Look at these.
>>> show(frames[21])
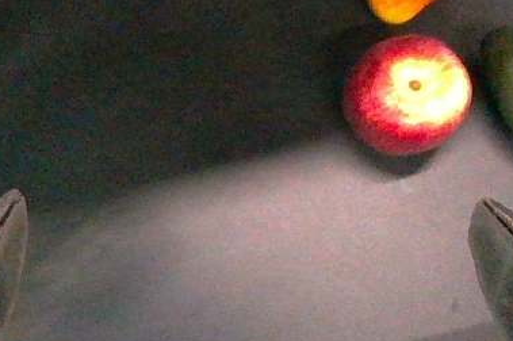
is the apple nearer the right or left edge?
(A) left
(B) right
(B)
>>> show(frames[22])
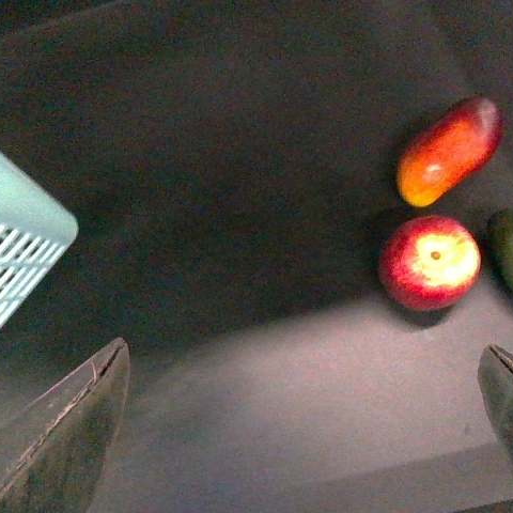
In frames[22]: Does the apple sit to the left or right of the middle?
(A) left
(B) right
(B)
